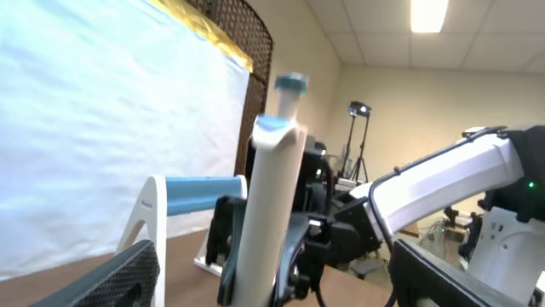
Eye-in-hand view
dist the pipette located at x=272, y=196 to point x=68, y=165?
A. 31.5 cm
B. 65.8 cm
B
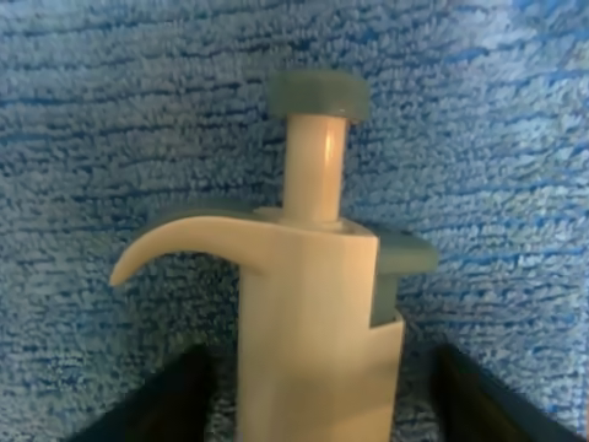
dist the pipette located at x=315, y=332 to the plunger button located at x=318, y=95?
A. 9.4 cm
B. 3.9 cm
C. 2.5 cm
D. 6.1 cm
B
